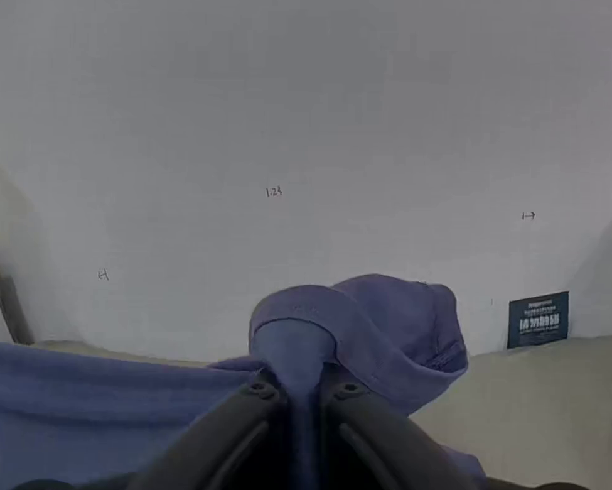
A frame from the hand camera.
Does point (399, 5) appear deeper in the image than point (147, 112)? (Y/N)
N
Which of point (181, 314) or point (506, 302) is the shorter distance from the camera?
point (506, 302)
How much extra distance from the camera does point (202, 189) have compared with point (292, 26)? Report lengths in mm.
167 mm
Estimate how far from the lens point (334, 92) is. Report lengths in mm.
746 mm
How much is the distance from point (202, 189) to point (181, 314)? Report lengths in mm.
387 mm
